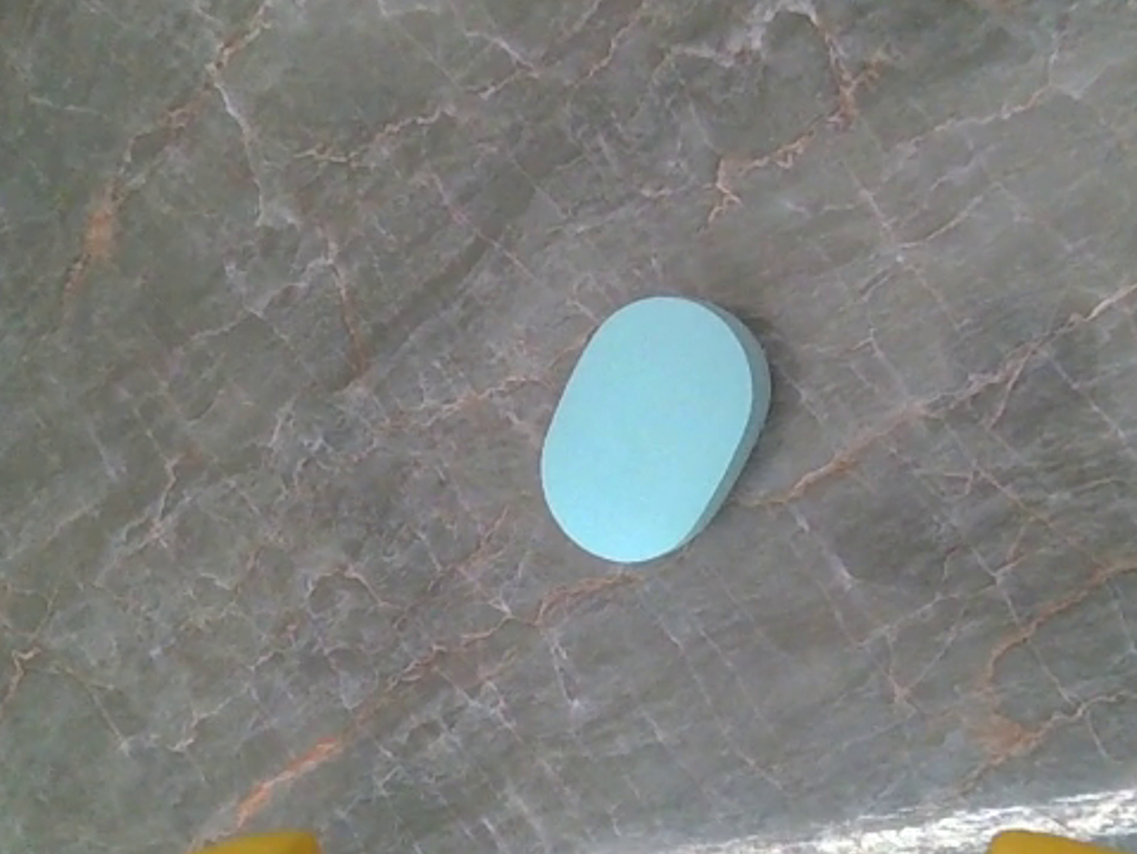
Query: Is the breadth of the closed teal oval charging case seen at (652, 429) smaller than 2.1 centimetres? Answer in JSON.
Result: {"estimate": false}
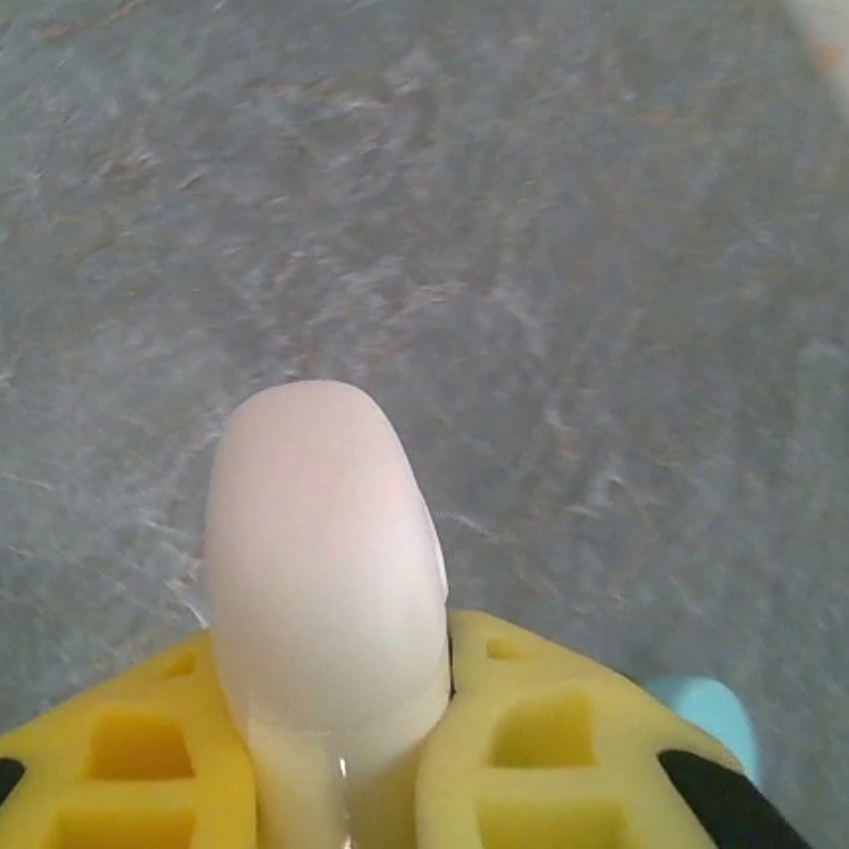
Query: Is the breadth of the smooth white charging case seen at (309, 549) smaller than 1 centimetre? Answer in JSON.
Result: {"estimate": false}
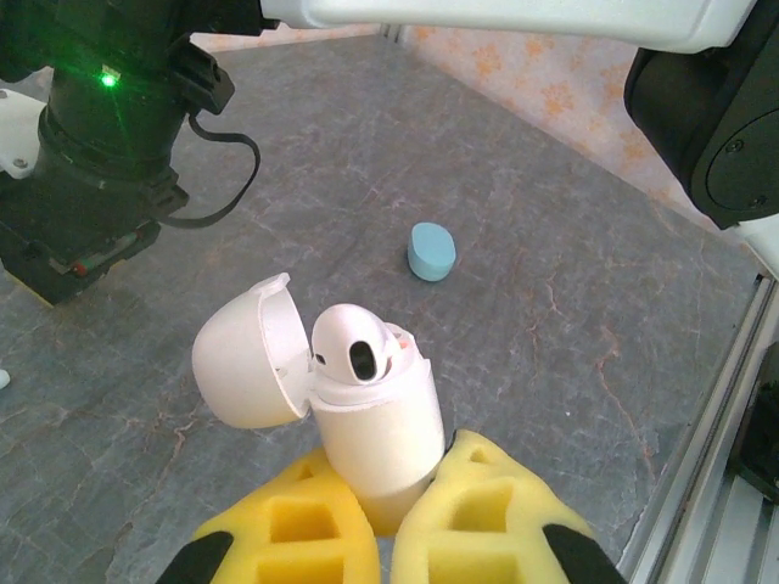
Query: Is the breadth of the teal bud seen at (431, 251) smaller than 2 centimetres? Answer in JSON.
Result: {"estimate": false}
